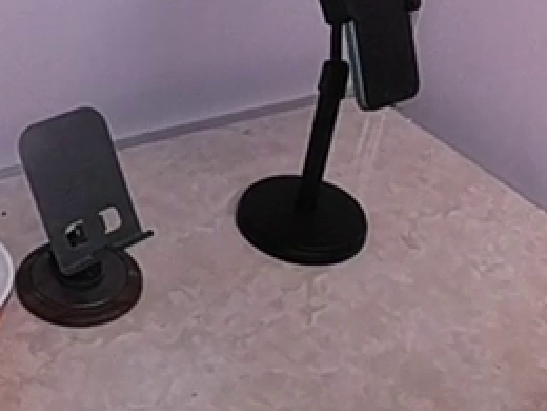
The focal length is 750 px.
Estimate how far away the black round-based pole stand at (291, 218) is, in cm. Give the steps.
True span: about 11.1 cm
Edges: (237, 206), (365, 235)
Span in the image = sqrt((365 - 237)^2 + (235 - 206)^2) = 131 px
Depth = focal length * true span / span in the image = 750 * 11.1 / 131 = 63.5 cm
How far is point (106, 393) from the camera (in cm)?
45.5
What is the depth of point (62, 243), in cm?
47.0
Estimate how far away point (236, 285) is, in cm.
56.4
